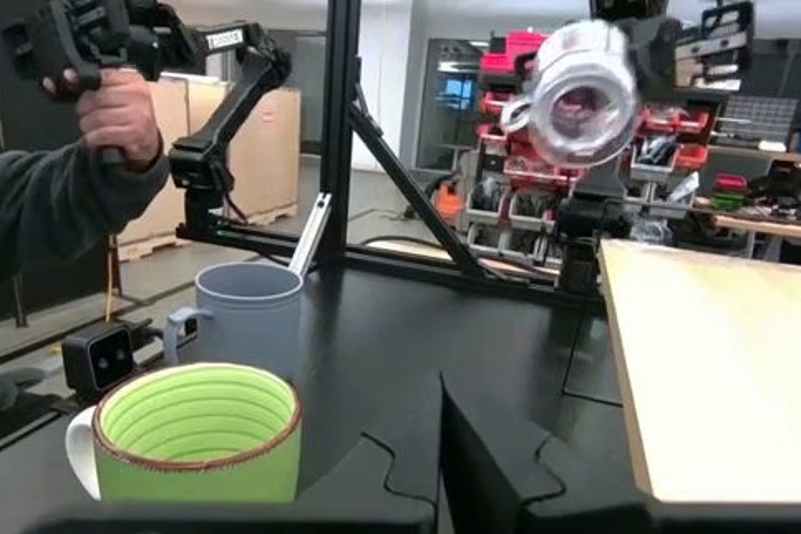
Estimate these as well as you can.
Query: Does the white handle fall short of being as far from the camera as the grey-blue mug at 246,312?
Result: yes
Query: If they were exactly equal in size, which would fill less of the frame: the white handle or the grey-blue mug at 246,312?
Result: the grey-blue mug
Query: If the grey-blue mug at 246,312 were mistakenly moved to exactly where the white handle is, would it shift to the right or left?
Result: left
Query: Passing an item from the spot of the grey-blue mug at 246,312 to the spot of the white handle, which image direction does it move: right or left?
Result: left
Query: In a top-to-bottom list of what's in the photo, would the grey-blue mug at 246,312 be placed ahead of the white handle?
Result: yes
